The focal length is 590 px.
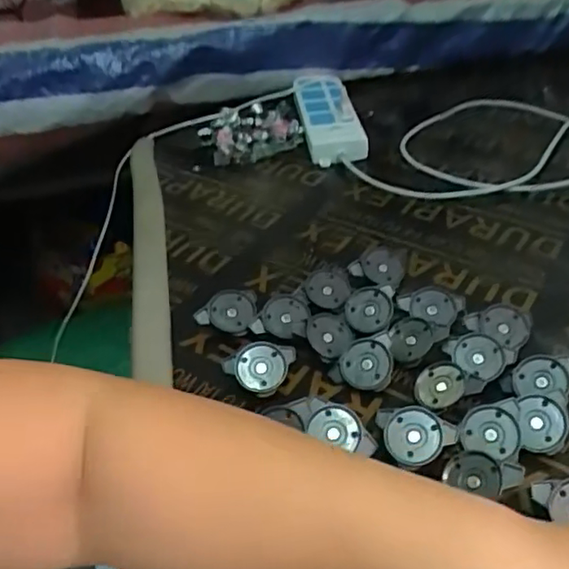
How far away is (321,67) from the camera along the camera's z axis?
939 millimetres

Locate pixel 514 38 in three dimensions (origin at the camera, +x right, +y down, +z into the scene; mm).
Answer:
(386, -412, 982)

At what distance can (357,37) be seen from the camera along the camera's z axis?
2.971 ft

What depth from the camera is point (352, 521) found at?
0.841 feet

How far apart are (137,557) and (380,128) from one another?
2.518ft

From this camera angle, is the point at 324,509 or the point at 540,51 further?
the point at 540,51

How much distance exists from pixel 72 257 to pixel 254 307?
91.1 cm

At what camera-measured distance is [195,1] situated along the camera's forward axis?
0.85m

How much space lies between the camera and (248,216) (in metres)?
0.71

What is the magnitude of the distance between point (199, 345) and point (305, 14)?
0.58 m

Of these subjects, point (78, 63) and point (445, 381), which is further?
point (78, 63)

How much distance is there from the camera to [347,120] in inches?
32.13

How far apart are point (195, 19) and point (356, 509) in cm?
83.3

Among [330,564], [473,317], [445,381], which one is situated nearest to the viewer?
[330,564]

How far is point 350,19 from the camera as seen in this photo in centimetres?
89.0

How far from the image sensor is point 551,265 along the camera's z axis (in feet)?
1.97

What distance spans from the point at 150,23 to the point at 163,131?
0.19 metres

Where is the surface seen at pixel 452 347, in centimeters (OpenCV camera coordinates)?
(14.4, 5.4, 49.7)

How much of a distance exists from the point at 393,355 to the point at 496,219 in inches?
10.41

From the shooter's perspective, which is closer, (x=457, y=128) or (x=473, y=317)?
(x=473, y=317)

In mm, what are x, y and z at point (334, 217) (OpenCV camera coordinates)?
(59, -79, 700)

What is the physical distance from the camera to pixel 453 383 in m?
0.46

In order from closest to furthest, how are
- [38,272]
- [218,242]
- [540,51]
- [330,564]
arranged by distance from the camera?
[330,564], [218,242], [540,51], [38,272]
